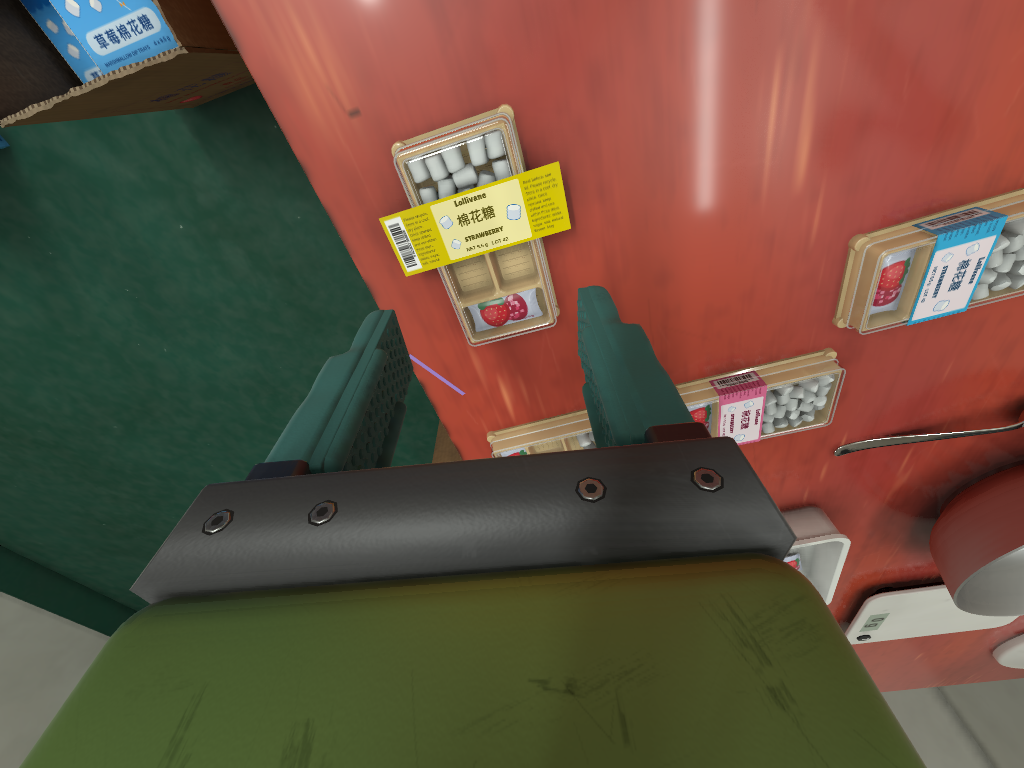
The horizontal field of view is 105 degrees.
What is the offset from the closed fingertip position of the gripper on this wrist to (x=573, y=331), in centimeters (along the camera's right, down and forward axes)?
(5.0, -1.5, 11.5)

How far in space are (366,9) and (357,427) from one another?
0.18 metres

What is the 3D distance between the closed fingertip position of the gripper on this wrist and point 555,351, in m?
0.13

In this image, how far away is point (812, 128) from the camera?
0.647 ft

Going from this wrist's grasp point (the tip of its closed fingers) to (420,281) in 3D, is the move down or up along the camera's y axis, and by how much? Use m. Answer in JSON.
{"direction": "up", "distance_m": 0.043}

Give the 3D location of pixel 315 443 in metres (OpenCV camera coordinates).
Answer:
(-0.045, 0.014, 0.091)

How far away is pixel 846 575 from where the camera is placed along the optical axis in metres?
0.50

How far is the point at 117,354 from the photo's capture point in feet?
3.76

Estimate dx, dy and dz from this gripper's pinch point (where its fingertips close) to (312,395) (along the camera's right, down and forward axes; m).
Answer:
(-0.046, 0.024, -0.045)

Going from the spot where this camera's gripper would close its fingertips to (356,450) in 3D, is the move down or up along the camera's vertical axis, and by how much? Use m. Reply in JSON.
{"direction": "down", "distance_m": 0.038}

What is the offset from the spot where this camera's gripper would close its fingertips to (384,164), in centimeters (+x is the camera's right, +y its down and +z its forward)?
(-5.7, -9.2, 5.1)

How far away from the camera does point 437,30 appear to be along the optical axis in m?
0.17

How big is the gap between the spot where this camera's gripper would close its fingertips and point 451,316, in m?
0.11

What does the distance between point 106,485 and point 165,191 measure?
128.9 centimetres

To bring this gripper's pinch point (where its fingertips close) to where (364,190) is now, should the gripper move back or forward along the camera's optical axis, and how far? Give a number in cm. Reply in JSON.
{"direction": "forward", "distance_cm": 5.8}

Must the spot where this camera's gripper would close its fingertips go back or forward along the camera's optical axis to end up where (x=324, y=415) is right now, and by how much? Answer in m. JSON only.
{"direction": "back", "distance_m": 0.054}

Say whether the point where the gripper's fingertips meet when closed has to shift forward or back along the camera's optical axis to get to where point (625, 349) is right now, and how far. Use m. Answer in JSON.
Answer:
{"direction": "back", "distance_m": 0.046}

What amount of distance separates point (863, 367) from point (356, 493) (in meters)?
0.37

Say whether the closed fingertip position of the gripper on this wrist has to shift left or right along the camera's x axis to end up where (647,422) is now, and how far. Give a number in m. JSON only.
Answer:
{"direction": "right", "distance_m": 0.037}

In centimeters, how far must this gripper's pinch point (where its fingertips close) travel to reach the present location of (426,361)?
13.7
